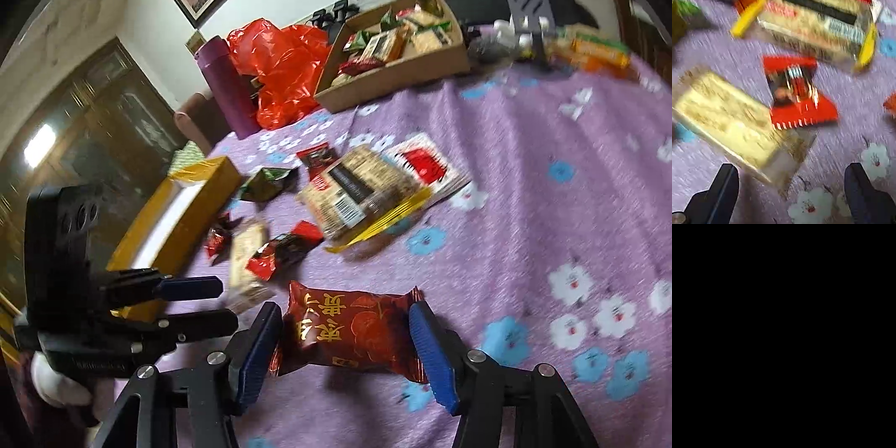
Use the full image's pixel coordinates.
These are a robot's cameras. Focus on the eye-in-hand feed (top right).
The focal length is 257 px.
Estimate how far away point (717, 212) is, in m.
0.09
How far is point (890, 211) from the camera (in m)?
0.08
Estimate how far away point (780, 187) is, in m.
0.14
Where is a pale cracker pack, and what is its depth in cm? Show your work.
Pixel: (738, 121)
Edge pixels: (722, 149), (753, 98)
Apparent size = √((753 − 722)² + (149 − 98)²) = 60 px
True size ≈ 3.4 cm
Distance = focal length × true size ÷ apparent size = 257 × 3.4 ÷ 60 = 14.6 cm
